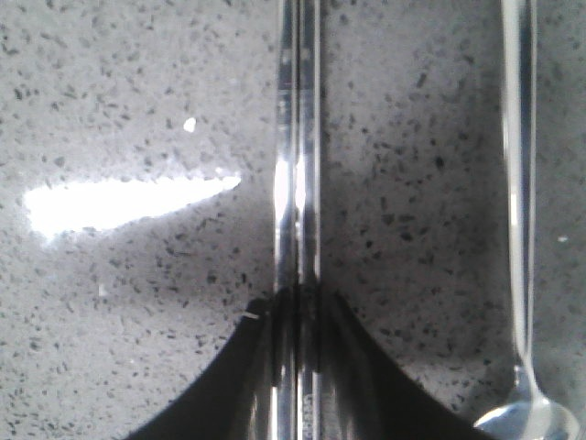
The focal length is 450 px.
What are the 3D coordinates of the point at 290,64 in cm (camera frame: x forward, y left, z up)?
(10.7, 0.0, 3.4)

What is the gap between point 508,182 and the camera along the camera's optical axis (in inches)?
4.49

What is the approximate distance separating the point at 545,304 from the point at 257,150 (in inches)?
3.47

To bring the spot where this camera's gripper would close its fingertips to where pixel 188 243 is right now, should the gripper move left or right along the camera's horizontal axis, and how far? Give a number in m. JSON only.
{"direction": "left", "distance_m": 0.030}

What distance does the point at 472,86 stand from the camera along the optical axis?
0.355 ft

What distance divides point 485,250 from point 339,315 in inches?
1.82

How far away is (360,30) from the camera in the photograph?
0.344ft

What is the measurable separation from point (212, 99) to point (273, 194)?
0.091 feet

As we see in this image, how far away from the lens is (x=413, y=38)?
0.345 feet

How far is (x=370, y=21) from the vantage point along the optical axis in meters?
0.104

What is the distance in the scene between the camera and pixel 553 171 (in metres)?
0.114

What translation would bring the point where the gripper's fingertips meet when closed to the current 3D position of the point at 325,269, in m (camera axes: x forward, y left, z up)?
(0.005, -0.007, 0.016)

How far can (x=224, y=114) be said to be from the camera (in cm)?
11.0

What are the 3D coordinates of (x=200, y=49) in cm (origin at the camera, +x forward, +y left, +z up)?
(10.6, 2.1, 3.7)

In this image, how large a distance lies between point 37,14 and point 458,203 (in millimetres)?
110

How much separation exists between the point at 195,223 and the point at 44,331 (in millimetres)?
53

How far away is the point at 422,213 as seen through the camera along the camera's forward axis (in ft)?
0.382

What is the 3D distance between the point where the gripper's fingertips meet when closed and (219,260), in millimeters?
29

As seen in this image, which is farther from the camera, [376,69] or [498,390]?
[498,390]

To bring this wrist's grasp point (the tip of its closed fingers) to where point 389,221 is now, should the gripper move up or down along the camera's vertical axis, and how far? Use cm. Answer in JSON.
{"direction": "up", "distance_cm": 2.9}

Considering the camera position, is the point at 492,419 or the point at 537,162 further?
the point at 492,419

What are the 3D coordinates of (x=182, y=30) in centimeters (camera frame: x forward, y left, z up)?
(10.5, 2.5, 4.1)

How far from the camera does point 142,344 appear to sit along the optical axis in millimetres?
127

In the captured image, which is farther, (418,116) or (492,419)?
(492,419)

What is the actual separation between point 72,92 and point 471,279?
111 millimetres
